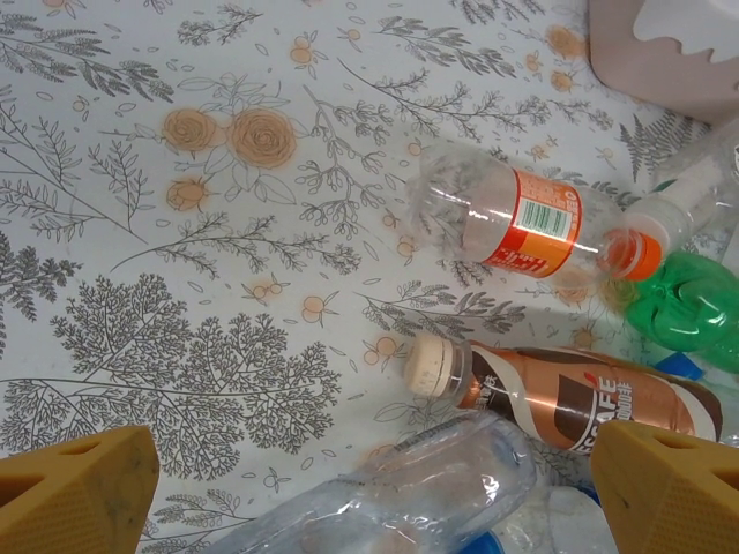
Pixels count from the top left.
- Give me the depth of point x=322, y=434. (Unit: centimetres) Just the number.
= 24.2
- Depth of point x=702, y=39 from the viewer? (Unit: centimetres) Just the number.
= 30.0
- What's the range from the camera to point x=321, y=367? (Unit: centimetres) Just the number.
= 25.0
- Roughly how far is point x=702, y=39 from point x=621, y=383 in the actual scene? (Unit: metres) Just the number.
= 0.242
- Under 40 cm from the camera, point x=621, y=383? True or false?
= true
